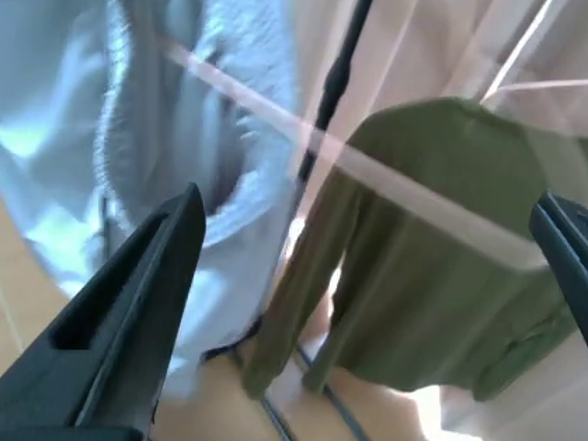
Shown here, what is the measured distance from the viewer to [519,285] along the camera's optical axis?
547 millimetres

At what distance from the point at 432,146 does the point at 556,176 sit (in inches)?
6.19

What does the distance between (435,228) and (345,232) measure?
11.1cm

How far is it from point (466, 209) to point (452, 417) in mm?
892

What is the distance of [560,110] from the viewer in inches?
27.78

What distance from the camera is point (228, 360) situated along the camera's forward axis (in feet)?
3.854

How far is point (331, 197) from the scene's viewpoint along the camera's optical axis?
53.2cm

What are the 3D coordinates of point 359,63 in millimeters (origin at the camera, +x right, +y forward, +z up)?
(139, 953, 329)

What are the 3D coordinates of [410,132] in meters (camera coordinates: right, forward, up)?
(0.114, 0.437, 0.085)

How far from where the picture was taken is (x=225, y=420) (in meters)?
1.083

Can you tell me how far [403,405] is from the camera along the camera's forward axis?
1.184 metres

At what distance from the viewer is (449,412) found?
119.0 cm

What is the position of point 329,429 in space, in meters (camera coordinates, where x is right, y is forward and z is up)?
(0.087, 1.111, -0.513)

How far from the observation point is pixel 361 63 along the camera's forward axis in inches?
37.41

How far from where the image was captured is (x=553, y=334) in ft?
1.913
